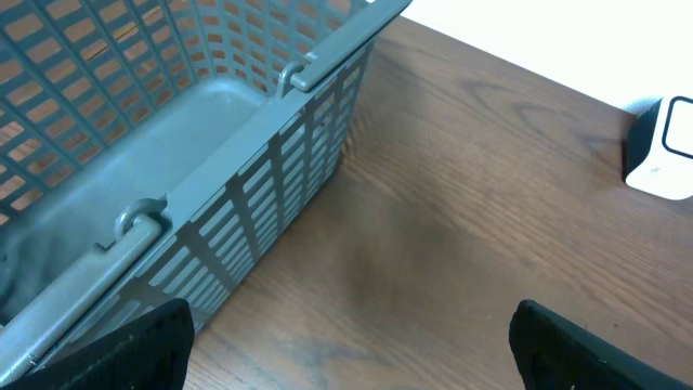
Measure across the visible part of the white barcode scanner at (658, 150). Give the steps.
Actual size: about 13.0 cm
Edge pixels: (658, 102), (658, 195)
Size in the image = 195 - 102 = 93 px
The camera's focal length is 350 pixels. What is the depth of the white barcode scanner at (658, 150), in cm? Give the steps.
Distance from the camera = focal length * actual size / size in the image = 350 * 13.0 / 93 = 48.9 cm
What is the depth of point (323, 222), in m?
0.444
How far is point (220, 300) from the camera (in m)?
0.346
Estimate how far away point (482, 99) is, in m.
0.565
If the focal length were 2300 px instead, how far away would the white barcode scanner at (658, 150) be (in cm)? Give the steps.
Distance from the camera = focal length * actual size / size in the image = 2300 * 13.0 / 93 = 321.5 cm
